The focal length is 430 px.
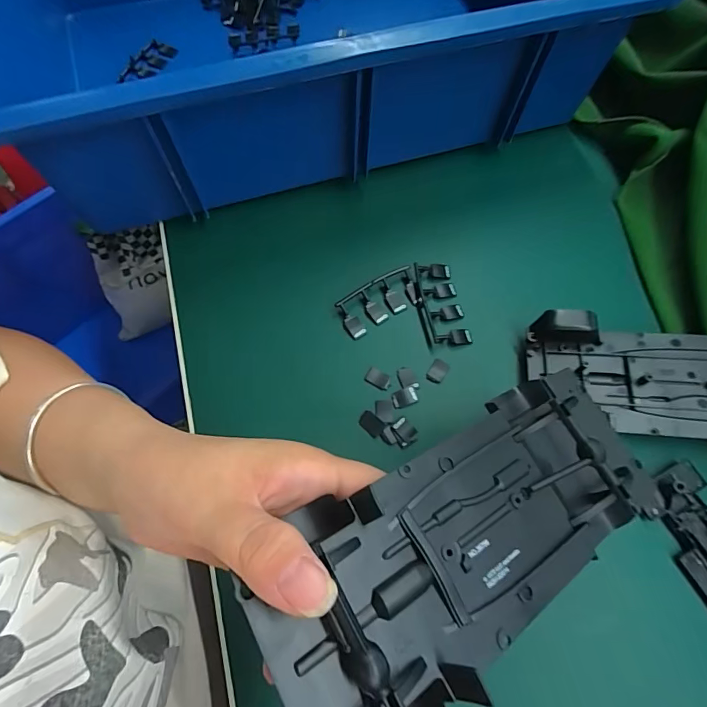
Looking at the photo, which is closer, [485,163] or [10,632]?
[10,632]

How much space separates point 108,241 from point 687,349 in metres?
1.087

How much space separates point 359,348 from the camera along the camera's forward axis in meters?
0.295

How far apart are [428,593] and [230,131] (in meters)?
0.269

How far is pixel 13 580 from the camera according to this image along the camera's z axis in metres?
0.148

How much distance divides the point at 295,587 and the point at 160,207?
28.8 cm

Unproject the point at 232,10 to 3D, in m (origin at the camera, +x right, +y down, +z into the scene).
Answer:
(-0.118, -0.333, 0.414)

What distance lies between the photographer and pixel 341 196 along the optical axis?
0.343 m

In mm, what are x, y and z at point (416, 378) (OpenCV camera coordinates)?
(43, 17, 286)

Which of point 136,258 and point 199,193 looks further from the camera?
point 136,258

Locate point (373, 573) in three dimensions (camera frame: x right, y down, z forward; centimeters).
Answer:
(0.7, 7.3, 14.1)

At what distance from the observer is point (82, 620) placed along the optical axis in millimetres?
156

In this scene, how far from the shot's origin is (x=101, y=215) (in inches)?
12.01

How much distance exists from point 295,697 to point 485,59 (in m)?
0.362

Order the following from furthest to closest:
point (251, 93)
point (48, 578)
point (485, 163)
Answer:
point (485, 163)
point (251, 93)
point (48, 578)

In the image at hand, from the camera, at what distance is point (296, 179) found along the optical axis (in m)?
0.327

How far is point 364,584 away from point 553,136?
0.377m

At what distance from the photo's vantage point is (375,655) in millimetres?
121

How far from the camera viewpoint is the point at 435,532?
0.504 feet

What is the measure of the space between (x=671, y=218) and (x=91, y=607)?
0.419 m

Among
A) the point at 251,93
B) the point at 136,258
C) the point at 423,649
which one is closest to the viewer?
the point at 423,649

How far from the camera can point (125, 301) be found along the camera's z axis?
1.057 m
